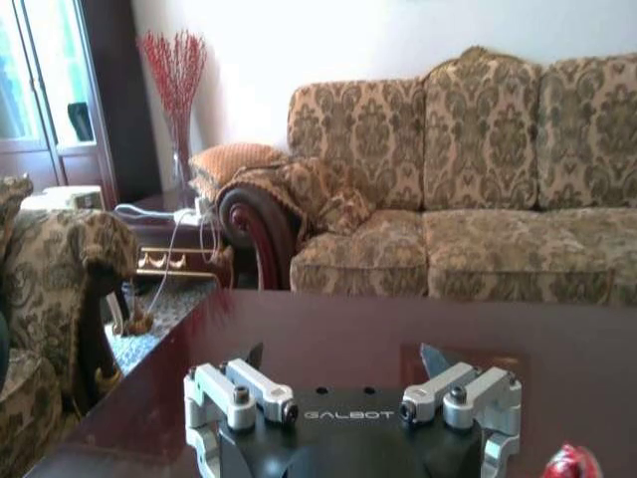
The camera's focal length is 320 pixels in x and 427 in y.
1. Tell me if the point at column 467, row 236 is nearer to the camera than 60 centimeters.
a. No b. Yes
a
2. please estimate depth for the point at column 432, row 54
a. 193 centimeters b. 89 centimeters c. 19 centimeters d. 41 centimeters
a
3. Say which is nearer to the lens: the point at column 346, row 120 or the point at column 252, row 43.
a. the point at column 252, row 43 b. the point at column 346, row 120
b
4. quick q: the point at column 60, row 354 farther from cam than the point at column 138, row 83?
a. No b. Yes
a
5. Find the depth of the point at column 80, row 366.
a. 169 centimeters b. 98 centimeters c. 57 centimeters d. 33 centimeters
b
6. Compute the norm of the vector from the point at column 60, row 354 to the point at column 138, row 83.
a. 1317 centimeters b. 361 centimeters c. 690 centimeters d. 189 centimeters
d
